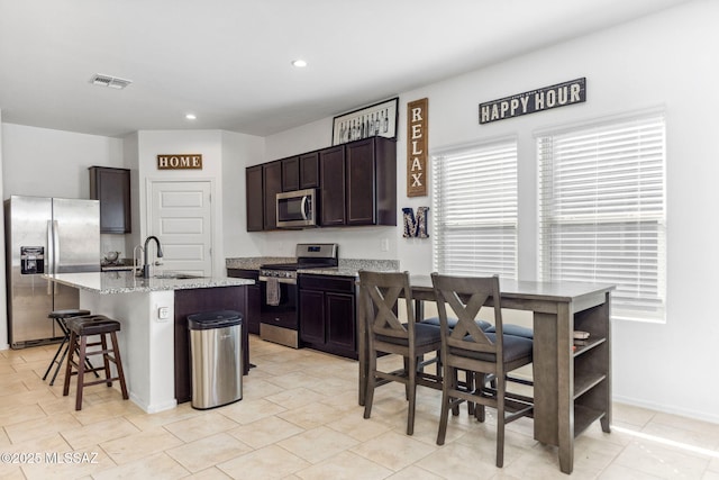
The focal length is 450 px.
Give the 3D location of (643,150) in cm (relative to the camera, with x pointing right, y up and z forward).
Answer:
(199, 63, 315)

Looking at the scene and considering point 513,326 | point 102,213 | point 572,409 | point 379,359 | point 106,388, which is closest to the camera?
point 572,409

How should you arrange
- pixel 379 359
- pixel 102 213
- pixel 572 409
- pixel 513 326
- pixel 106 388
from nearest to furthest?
pixel 572 409 → pixel 513 326 → pixel 106 388 → pixel 379 359 → pixel 102 213

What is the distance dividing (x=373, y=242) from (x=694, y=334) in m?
2.96

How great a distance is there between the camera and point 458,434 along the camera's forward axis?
2715 millimetres

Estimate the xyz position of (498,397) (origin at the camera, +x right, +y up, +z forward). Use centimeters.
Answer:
(73, -83, 236)

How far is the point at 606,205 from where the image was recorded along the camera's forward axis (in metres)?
3.32

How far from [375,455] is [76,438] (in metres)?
1.81

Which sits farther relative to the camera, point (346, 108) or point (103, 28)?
point (346, 108)

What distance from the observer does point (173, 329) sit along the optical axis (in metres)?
3.26

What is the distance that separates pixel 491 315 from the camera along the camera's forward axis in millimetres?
3934

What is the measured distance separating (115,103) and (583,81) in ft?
15.2

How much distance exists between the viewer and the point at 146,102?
488 centimetres

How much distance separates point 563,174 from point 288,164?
329cm

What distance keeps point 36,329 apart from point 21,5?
380cm

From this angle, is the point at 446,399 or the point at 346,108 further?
the point at 346,108

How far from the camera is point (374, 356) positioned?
3.00m

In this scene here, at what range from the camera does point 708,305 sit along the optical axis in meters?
2.87

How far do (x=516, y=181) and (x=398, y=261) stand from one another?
4.89 feet

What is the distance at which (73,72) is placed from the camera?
401 cm

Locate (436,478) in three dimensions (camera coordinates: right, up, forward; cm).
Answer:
(38, -117, 221)

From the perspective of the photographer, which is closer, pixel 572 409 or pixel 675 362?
pixel 572 409

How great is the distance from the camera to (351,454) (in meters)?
2.48
